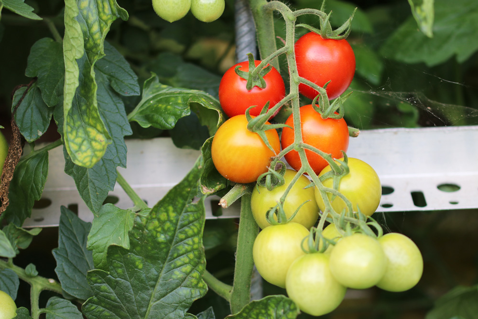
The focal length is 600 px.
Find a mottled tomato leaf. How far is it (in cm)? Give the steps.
Pixel: (174, 106)
Edge pixels: (138, 103), (223, 113)
Apparent span = sqrt((223 - 138)^2 + (113 - 103)^2) = 86 px
Actual span: about 5.6 cm
Distance from the camera = focal length * actual span / apparent span = 600 * 5.6 / 86 = 39.1 cm
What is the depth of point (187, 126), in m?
0.452
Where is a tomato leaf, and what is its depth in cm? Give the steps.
Pixel: (115, 129)
Edge pixels: (91, 209), (116, 51)
Apparent span = sqrt((116 - 91)^2 + (209 - 51)^2) = 160 px
Actual span: about 9.8 cm
Distance from the camera = focal length * actual span / apparent span = 600 * 9.8 / 160 = 36.8 cm
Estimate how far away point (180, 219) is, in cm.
32.6
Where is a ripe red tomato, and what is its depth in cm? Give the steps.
Pixel: (316, 138)
Edge pixels: (281, 144), (348, 132)
Apparent span = sqrt((348 - 281)^2 + (144 - 132)^2) = 68 px
Actual span: about 3.9 cm
Distance from the camera = focal length * actual span / apparent span = 600 * 3.9 / 68 = 34.4 cm
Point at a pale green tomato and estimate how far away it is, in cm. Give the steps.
Pixel: (289, 203)
Edge pixels: (250, 202), (315, 201)
Apparent span = sqrt((315 - 250)^2 + (202 - 201)^2) = 65 px
Actual span: about 3.6 cm
Distance from the camera = focal length * actual span / apparent span = 600 * 3.6 / 65 = 33.2 cm
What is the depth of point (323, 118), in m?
0.342
